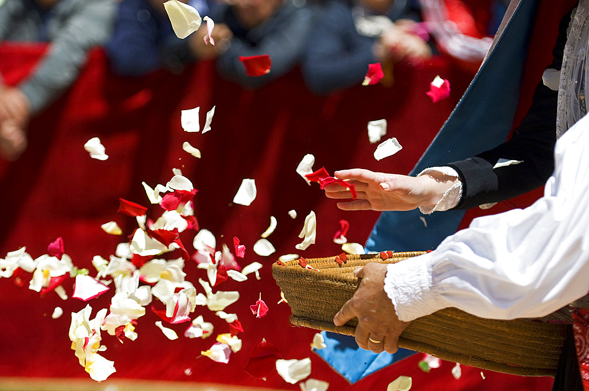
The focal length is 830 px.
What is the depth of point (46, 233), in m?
1.34
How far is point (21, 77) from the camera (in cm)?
129.8
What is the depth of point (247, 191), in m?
1.31
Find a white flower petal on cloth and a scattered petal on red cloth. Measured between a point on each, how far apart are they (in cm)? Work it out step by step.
White flower petal on cloth: at (308, 231), depth ≈ 125.9 cm
Scattered petal on red cloth: at (262, 360), depth ≈ 126.0 cm
Offset in the image plane ≈ 20.7 cm
Depth offset = 126.0 - 125.9 = 0.1 cm
Total distance = sqrt(offset in the image plane^2 + depth offset^2) = sqrt(20.7^2 + 0.1^2) = 20.7 cm
